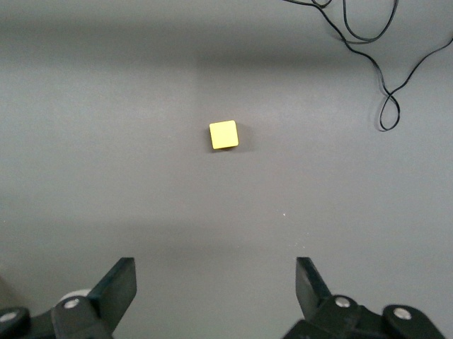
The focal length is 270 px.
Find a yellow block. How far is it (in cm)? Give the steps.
Pixel: (224, 132)
Edges: (210, 136), (236, 132)
Span in the image = √((236 − 210)² + (136 − 132)²) = 26 px
True span ≈ 5.2 cm
Depth = focal length × true span / span in the image = 270 × 5.2 / 26 = 54.0 cm
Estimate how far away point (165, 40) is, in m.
0.574
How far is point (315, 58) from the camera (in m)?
0.561
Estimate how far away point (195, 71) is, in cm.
57.7
